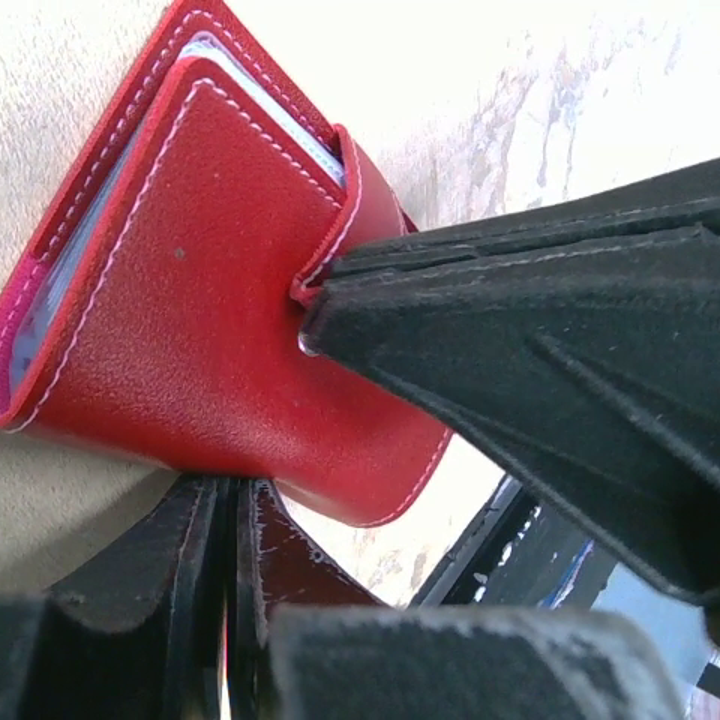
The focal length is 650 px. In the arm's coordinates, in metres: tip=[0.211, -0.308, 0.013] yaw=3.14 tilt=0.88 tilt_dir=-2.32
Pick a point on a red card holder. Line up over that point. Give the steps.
Red card holder: at (204, 216)
Where the gripper would land: (213, 460)
Error right in the picture ≈ -0.019 m
Error up in the picture ≈ 0.057 m
Picture right, in the arm's axes = (cos(yaw), sin(yaw)) = (cos(3.14), sin(3.14)) = (-1.000, 0.002)
Picture up, in the arm's axes = (-sin(yaw), cos(yaw)) = (-0.002, -1.000)
Move = error right × picture right + error up × picture up = -0.019 × (-1.000, 0.002) + 0.057 × (-0.002, -1.000) = (0.019, -0.057) m
Goal = tip + move = (0.211, -0.308) + (0.019, -0.057) = (0.230, -0.365) m
Distance to move = √(0.019² + (-0.057)²) = 0.060 m
Already lined up (within 0.02 m)? 0.060 ≥ 0.02, so no
